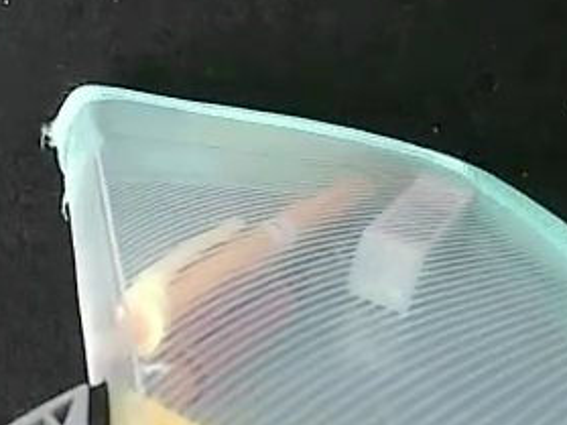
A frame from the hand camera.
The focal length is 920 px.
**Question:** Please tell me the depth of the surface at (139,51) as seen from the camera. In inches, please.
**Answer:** roughly 11.4 inches

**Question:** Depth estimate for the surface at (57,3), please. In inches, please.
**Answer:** roughly 11.3 inches

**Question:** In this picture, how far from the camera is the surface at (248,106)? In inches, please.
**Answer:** roughly 11.6 inches

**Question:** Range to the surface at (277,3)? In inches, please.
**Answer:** roughly 11.6 inches

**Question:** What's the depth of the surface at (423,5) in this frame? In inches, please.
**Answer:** roughly 11.9 inches

